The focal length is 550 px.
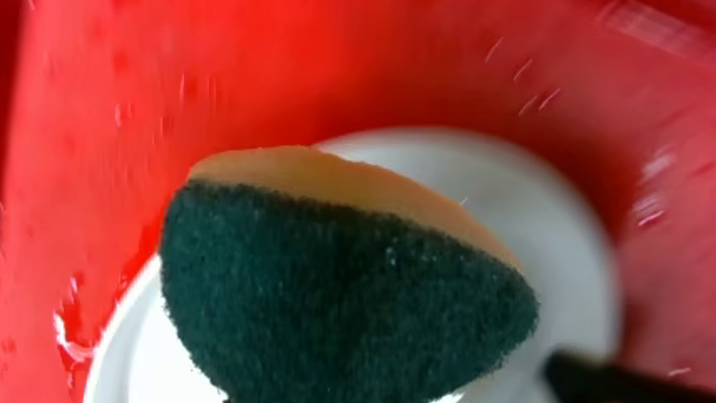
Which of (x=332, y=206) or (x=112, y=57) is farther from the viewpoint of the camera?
(x=112, y=57)

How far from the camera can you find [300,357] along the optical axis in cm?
6.6

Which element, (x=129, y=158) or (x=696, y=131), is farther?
(x=696, y=131)

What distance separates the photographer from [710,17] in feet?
0.613

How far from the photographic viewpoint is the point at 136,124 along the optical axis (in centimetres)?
15.4

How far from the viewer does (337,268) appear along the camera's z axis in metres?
0.066

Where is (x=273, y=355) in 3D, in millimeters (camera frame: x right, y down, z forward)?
(-10, 19, 65)

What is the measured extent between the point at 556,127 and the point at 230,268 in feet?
0.504

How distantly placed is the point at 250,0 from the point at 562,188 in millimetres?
123

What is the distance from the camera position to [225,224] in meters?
0.066

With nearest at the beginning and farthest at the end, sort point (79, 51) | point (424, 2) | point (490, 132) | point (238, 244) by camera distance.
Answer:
point (238, 244)
point (79, 51)
point (424, 2)
point (490, 132)

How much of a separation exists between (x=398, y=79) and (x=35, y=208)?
0.380 ft

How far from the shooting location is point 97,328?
0.171 metres

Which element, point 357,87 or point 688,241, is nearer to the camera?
point 357,87

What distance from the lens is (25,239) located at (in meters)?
0.155

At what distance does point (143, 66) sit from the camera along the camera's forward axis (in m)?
0.149

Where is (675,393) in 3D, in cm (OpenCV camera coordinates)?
(10.6, 6.5, 18.7)

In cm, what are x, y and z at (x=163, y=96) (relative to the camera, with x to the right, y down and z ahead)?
(-5.6, -3.0, 15.4)

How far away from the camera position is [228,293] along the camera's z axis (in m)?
0.065

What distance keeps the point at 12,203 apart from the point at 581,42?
18.3 centimetres

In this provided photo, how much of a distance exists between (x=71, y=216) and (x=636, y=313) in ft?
0.717

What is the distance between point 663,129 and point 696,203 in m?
0.037

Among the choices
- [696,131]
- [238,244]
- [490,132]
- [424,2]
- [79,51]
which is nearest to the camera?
[238,244]
